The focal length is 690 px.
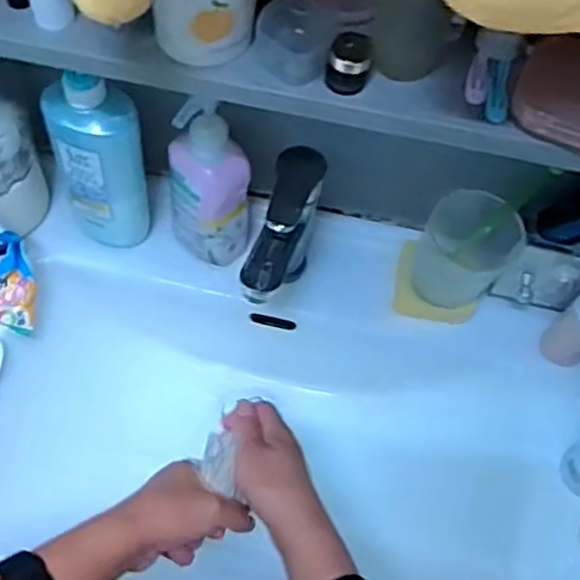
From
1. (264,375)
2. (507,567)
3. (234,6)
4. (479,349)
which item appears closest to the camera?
(234,6)

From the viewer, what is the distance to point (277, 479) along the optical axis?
516 mm

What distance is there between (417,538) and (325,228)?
1.133 ft

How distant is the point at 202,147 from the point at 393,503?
0.422m

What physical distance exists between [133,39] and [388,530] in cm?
54.4

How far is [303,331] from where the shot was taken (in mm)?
815

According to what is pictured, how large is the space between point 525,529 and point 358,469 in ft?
0.622

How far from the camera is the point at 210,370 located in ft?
2.756

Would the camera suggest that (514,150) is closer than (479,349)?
Yes

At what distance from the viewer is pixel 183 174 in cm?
67.5

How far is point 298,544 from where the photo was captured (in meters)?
0.481

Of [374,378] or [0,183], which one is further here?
[374,378]

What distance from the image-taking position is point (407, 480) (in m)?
0.745

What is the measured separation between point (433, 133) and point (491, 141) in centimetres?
3.8

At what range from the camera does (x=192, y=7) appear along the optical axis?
44.5 cm

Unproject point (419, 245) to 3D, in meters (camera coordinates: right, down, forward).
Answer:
(0.133, -0.045, 0.749)

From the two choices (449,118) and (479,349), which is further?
(479,349)

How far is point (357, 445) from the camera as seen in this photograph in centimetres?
78.3

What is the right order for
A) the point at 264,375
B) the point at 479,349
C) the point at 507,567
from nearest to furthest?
the point at 507,567, the point at 479,349, the point at 264,375

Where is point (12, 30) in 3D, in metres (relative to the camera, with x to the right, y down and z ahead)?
(-0.200, -0.186, 0.495)

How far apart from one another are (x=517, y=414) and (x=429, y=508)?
13.0cm

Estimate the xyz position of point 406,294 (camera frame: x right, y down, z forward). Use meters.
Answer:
(0.122, 0.006, 0.761)

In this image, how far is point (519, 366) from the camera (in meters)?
0.729
